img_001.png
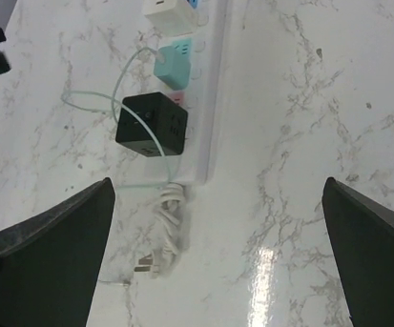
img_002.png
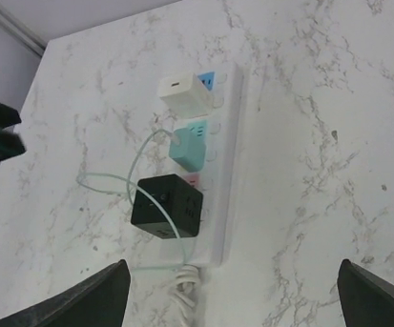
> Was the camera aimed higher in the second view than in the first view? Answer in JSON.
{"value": "yes"}
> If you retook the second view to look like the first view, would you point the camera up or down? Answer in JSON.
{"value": "down"}
